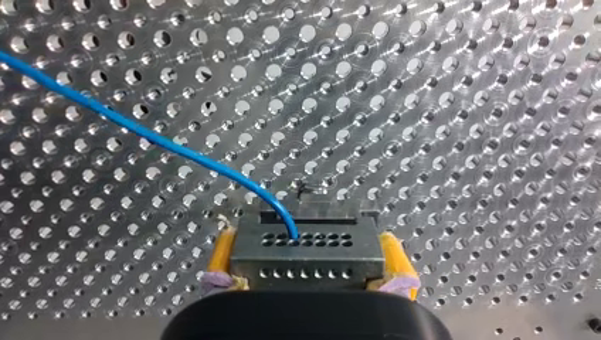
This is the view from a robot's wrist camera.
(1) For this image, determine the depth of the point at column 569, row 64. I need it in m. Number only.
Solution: 0.241
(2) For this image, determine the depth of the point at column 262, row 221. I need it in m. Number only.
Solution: 0.136
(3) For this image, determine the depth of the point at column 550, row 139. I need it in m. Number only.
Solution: 0.259
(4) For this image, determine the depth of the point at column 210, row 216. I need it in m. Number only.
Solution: 0.283
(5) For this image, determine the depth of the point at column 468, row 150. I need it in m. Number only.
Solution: 0.262
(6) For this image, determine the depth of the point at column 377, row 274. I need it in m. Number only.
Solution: 0.116
